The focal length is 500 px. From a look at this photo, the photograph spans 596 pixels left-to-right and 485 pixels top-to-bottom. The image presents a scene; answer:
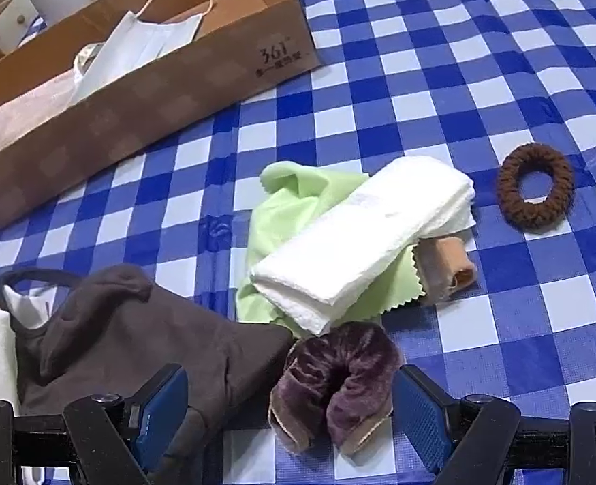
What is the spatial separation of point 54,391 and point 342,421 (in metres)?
0.172

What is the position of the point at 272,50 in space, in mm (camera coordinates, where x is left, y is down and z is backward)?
(19, -143, -361)

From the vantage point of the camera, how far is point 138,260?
1.054 feet

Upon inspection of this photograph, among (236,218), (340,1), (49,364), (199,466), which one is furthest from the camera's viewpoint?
(340,1)

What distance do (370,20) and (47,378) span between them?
375mm

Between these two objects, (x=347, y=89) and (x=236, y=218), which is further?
(x=347, y=89)

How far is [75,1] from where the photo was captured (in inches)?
22.66

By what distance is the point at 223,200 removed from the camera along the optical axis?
32.9 cm

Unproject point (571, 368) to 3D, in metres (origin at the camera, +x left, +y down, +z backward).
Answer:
(-0.130, 0.059, -0.211)

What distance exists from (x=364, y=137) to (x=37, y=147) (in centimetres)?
24.1

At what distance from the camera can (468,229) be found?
270 mm

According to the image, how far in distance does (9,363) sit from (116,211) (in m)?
0.144

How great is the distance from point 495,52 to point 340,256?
0.236 meters

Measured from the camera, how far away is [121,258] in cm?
32.7

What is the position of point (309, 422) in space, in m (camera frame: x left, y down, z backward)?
(-0.005, 0.075, -0.203)

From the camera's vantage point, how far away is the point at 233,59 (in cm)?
35.5

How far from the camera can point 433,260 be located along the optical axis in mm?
241

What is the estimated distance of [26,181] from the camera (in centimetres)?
36.3

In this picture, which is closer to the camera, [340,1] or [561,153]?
[561,153]

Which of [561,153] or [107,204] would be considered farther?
[107,204]

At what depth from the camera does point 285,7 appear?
1.108 feet

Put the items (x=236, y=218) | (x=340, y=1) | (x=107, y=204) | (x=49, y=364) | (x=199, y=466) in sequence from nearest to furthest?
(x=199, y=466), (x=49, y=364), (x=236, y=218), (x=107, y=204), (x=340, y=1)

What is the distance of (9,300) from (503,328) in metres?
0.295
